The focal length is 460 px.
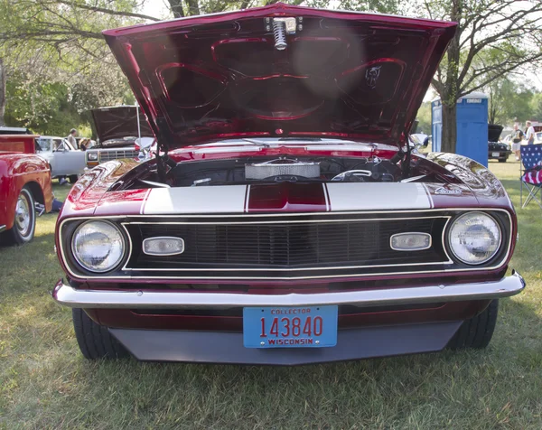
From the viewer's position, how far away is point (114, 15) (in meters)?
9.57

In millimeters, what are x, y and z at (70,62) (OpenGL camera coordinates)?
(-4758, 3620, -10906)

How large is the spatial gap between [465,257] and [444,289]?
0.58 ft

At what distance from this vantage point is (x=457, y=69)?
839 cm

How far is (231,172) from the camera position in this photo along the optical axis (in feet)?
8.41

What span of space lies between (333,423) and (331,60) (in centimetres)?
166

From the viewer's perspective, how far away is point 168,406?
5.89 feet

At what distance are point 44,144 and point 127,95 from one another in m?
18.1

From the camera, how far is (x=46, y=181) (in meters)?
4.92

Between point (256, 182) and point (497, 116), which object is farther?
point (497, 116)

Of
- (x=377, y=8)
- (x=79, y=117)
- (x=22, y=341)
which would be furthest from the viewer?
(x=79, y=117)

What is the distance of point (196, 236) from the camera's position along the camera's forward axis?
1743 mm

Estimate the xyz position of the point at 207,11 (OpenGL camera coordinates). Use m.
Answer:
(-1.16, 3.72, -8.38)

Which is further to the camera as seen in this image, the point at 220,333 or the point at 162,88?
the point at 162,88

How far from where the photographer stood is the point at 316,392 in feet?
6.15

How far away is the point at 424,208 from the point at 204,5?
25.8 feet

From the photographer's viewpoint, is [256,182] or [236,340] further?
[256,182]

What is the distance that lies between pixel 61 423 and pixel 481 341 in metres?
1.83

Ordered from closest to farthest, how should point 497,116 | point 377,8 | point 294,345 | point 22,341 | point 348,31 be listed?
point 294,345, point 348,31, point 22,341, point 377,8, point 497,116

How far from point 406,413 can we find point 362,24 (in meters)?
1.58

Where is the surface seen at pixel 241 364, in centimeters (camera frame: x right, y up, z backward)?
(-11, -55, -168)

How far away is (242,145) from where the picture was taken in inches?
107

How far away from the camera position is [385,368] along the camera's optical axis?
2059mm
